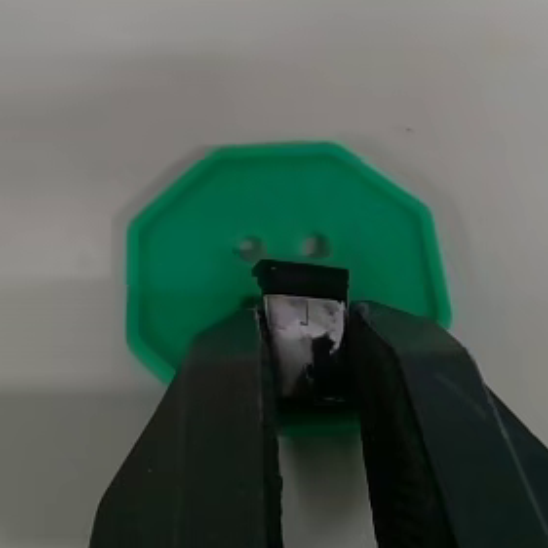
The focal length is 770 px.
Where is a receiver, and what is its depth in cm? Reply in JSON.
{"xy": [303, 328], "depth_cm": 10.0}
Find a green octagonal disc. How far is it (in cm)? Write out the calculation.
Position in the image: (197, 256)
Edges: (126, 279), (431, 216)
Apparent span = √((431 − 126)² + (279 − 216)²) = 311 px
Physical span ≈ 5.0 cm
Distance = focal length × physical span / apparent span = 770 × 5.0 / 311 = 12.4 cm
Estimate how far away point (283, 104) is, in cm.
13.9
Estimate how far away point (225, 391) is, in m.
0.074
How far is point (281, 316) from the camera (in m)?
0.101
